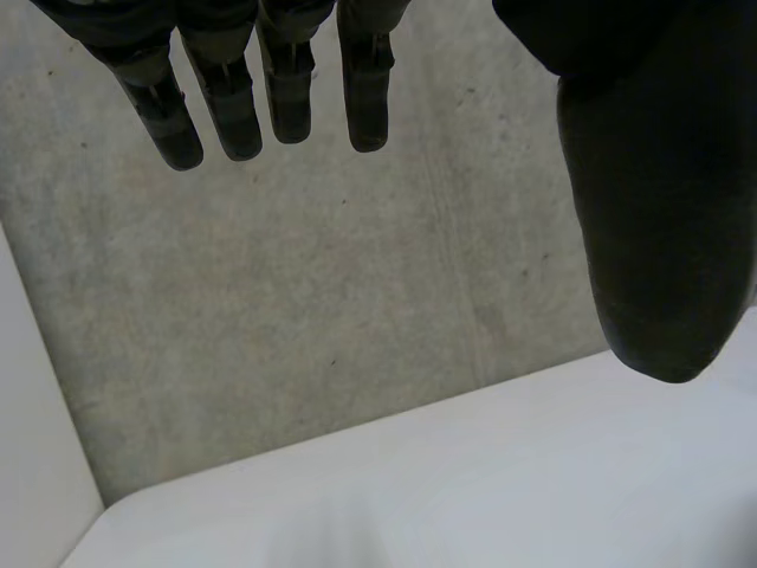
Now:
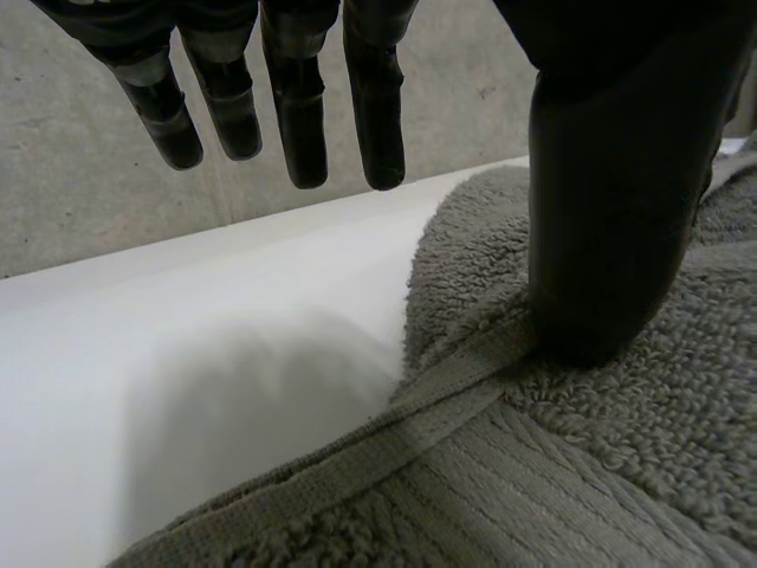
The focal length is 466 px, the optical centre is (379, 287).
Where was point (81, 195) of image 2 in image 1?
[385, 371]
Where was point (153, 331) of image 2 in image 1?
[473, 514]
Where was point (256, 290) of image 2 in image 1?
[538, 479]
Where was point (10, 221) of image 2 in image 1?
[342, 392]
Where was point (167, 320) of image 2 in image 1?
[479, 502]
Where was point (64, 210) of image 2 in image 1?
[374, 382]
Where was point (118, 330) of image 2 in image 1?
[447, 508]
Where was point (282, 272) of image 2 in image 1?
[554, 460]
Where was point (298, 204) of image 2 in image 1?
[540, 366]
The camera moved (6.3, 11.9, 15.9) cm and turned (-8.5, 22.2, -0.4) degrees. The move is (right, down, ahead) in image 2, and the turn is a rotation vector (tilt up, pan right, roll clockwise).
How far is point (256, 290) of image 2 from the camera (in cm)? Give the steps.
Match in image 1: (538, 479)
Lens distortion: small
Corrected for the turn = (538, 479) rotated by (8.5, -22.2, 0.4) degrees = (348, 395)
Parallax in y = 395 - 290 = 105 px
Pixels from centre = 395 - 287 = 108 px
Depth = (focal length * move down - pixels from centre * move ahead) / parallax = (466 * 11.9 - 108 * 15.9) / 105 = (5545.4 - 1717.2) / 105 = 3828.2 / 105 = 36.5 cm
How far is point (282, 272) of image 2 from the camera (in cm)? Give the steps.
Match in image 1: (554, 460)
Lens distortion: small
Corrected for the turn = (554, 460) rotated by (8.5, -22.2, 0.4) degrees = (362, 377)
Parallax in y = 377 - 272 = 105 px
Pixels from centre = 377 - 287 = 90 px
Depth = (focal length * move down - pixels from centre * move ahead) / parallax = (466 * 11.9 - 90 * 15.9) / 105 = (5545.4 - 1431) / 105 = 4114.4 / 105 = 39.2 cm
